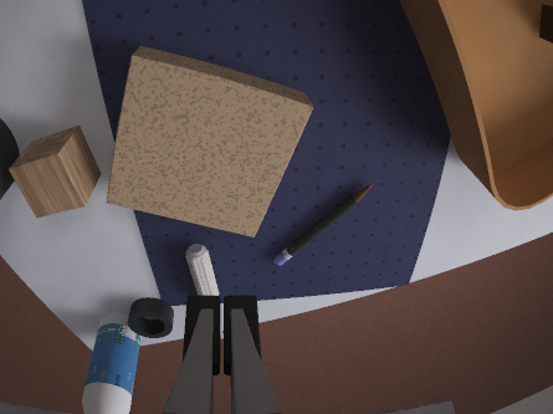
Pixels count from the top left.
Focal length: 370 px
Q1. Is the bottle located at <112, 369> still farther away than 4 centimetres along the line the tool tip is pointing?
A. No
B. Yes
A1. B. Yes

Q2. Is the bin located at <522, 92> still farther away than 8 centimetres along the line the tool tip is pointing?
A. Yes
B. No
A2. A. Yes

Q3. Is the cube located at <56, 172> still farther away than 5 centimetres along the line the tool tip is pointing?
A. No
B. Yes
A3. B. Yes

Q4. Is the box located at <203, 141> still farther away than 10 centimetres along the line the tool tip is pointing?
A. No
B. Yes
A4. B. Yes

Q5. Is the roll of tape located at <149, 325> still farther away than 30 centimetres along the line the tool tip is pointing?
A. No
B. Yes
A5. A. No

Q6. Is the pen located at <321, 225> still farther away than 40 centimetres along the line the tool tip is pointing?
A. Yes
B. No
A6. B. No

